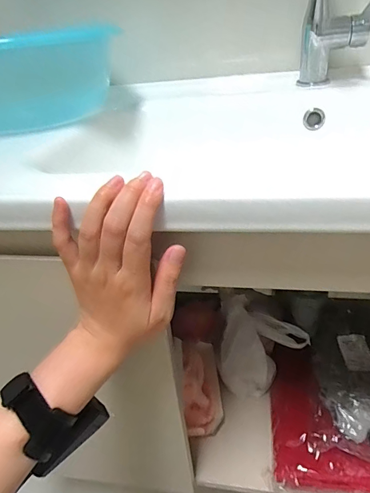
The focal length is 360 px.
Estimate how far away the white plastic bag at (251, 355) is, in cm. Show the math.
Edge pixels: (242, 293), (242, 397)
True size ~ 17.3 cm
Size in pixels = 397 - 293 = 104 px
Distance = focal length * true size / size in pixels = 360 * 17.3 / 104 = 59.9 cm
